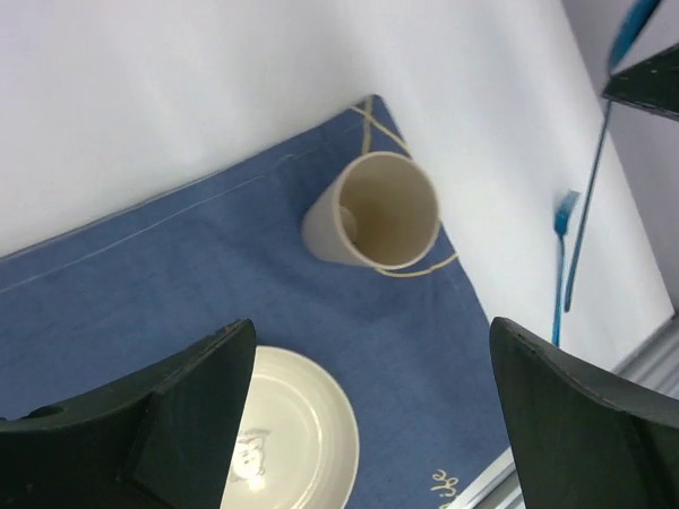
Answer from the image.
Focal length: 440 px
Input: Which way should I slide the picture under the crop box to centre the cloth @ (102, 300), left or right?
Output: right
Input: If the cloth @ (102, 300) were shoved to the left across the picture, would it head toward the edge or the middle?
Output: the edge
